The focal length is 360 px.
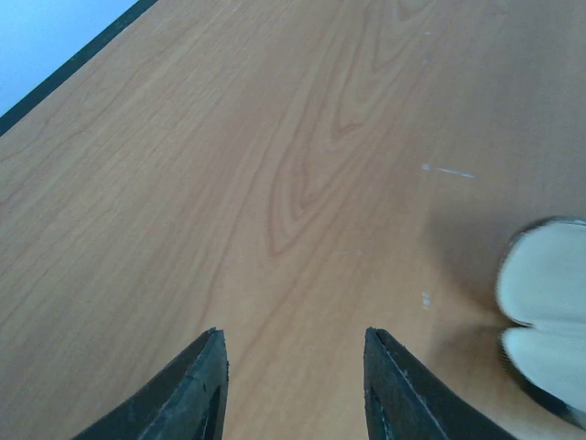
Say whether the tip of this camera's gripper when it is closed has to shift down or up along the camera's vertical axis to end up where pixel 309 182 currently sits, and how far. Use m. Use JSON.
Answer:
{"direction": "up", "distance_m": 0.059}

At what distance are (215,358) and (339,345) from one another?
0.352 feet

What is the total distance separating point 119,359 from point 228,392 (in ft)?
0.189

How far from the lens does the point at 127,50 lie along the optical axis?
27.7 cm

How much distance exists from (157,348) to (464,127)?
9.59 inches

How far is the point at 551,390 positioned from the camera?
0.534ft

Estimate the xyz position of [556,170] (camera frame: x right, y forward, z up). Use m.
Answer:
(0.181, 0.241, 0.035)

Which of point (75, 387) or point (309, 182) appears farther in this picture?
point (309, 182)

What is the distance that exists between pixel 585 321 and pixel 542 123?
0.144 m

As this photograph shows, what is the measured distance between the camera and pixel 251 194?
22.3cm

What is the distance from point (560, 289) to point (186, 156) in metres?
0.231

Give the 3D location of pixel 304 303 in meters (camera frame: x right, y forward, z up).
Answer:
(0.008, 0.194, -0.045)

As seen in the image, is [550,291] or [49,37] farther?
[49,37]

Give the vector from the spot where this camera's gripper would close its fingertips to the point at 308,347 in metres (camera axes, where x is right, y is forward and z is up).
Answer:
(0.008, 0.089, -0.030)

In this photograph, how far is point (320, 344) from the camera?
18.5 centimetres

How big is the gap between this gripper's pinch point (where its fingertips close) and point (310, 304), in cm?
10.0

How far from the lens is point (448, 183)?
232 millimetres

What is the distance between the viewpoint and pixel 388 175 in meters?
0.233

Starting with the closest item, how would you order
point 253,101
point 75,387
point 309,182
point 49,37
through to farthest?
point 75,387
point 309,182
point 253,101
point 49,37

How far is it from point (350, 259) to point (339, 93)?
13.1 cm

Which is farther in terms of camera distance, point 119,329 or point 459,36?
point 459,36

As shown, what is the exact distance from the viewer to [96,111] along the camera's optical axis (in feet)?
0.817

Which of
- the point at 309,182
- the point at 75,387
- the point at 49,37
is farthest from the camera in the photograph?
the point at 49,37

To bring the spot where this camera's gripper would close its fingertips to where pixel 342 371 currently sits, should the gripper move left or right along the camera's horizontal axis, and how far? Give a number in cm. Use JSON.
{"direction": "right", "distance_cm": 2.5}

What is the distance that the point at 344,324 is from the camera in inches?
7.49

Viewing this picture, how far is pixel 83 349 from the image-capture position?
18.0cm

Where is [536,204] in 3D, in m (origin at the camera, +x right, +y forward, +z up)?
(0.158, 0.228, 0.010)
